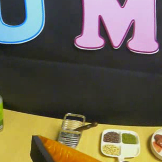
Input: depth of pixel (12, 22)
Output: 59.7 centimeters, roughly.
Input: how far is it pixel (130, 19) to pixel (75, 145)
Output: 54.4 centimeters or so.
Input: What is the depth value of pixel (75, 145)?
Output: Somewhere near 56.6 centimeters.
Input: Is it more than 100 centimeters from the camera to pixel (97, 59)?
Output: no
